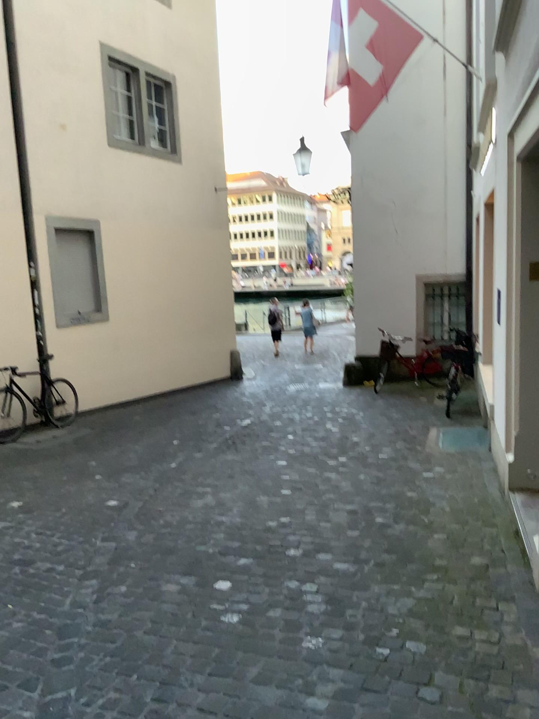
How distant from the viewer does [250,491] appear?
4.59 metres

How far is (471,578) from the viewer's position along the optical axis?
2965 mm

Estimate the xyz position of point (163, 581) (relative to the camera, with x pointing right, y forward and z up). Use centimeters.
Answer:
(-56, 314, -121)

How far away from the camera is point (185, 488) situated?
15.6 ft

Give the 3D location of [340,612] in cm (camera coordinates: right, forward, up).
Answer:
(32, 269, -117)

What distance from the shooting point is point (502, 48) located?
143 inches

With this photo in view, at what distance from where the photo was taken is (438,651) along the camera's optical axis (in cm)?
234

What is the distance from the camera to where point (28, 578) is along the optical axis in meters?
3.32

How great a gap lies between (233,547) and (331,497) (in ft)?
3.51

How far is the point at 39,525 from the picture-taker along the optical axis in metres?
4.13

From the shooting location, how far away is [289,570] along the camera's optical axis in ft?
10.4

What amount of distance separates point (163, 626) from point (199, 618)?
166mm

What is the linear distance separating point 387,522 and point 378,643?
142 cm

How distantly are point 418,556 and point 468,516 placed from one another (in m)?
0.72

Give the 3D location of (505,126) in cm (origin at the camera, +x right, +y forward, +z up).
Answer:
(155, 390, 147)

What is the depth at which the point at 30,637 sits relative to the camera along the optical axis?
8.87 ft
